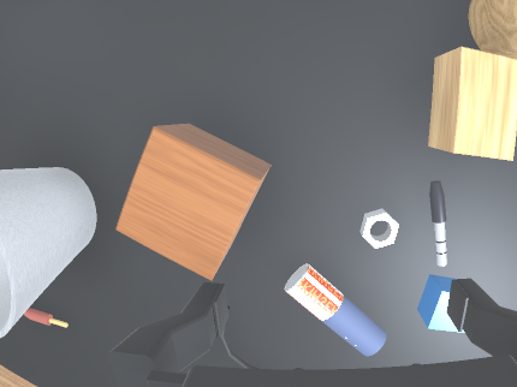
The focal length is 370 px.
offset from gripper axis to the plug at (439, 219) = 0.062 meters to the right; 0.024 meters up
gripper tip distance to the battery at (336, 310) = 0.047 meters
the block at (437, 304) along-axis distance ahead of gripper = 0.034 meters
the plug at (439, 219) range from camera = 0.204 meters
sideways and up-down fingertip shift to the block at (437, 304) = 0.061 meters to the right; 0.023 meters down
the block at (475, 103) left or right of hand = right
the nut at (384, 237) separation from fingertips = 0.062 meters
